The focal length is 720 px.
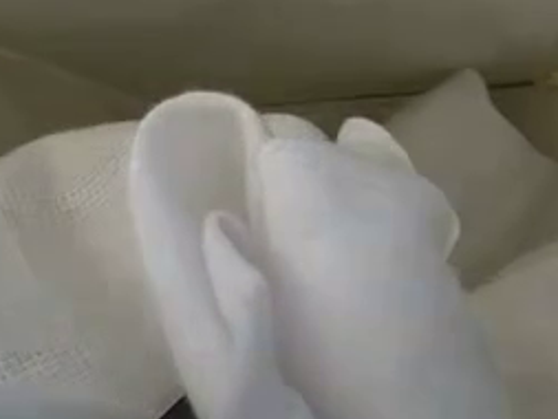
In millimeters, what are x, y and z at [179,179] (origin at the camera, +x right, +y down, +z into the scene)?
(-13, -4, 95)

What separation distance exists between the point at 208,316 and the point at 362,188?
2.4 cm

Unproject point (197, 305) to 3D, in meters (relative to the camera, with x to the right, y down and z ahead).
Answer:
(-0.010, 0.011, 0.084)

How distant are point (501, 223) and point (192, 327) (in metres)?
0.174

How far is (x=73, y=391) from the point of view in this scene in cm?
9.5

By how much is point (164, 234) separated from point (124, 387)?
2.4cm

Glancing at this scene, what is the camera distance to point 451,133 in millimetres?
235

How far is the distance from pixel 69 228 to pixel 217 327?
0.034m

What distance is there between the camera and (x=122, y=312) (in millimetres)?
101

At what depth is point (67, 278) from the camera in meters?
0.102

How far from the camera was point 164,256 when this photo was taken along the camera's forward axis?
0.089 meters

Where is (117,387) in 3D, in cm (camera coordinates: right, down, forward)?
(-2.3, 2.5, 9.7)

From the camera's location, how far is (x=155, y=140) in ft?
0.319

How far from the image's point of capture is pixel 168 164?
9.6 centimetres

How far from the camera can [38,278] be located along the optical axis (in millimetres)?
101

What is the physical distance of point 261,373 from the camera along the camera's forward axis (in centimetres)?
7.6
